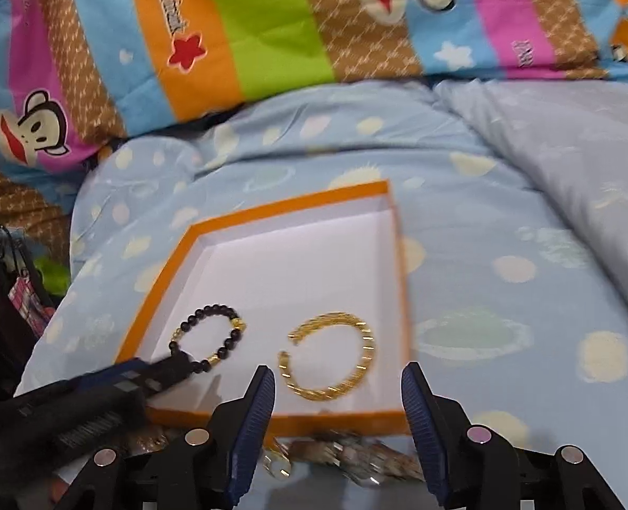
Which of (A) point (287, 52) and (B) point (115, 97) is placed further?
(B) point (115, 97)

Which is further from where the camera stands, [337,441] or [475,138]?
[475,138]

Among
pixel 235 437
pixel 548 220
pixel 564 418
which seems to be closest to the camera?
pixel 235 437

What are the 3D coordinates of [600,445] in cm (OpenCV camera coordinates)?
(13.8, 8.8, 9.0)

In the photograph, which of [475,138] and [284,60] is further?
[284,60]

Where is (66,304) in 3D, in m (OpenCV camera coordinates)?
(-0.381, 0.061, 0.388)

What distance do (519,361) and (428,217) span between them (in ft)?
0.50

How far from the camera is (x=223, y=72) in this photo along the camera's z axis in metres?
0.47

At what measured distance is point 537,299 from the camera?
0.553 ft

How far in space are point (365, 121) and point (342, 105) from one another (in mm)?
47

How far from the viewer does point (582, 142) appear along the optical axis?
0.23 metres

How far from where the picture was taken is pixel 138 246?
41.8cm

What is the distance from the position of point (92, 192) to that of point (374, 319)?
0.67m

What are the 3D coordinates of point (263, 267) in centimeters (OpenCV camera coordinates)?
(-4.3, 1.1, 28.2)

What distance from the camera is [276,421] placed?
14.8 centimetres

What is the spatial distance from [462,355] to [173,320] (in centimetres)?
23.4

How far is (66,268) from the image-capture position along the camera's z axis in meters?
0.63

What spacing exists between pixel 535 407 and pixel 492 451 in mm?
96

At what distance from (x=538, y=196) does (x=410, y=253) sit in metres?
0.14

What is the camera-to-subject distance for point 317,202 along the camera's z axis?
0.988 ft

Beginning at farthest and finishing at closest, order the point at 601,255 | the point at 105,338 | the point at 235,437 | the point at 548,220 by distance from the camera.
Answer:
1. the point at 105,338
2. the point at 548,220
3. the point at 601,255
4. the point at 235,437

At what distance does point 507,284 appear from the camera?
0.19 meters

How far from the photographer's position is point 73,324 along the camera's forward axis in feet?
1.10
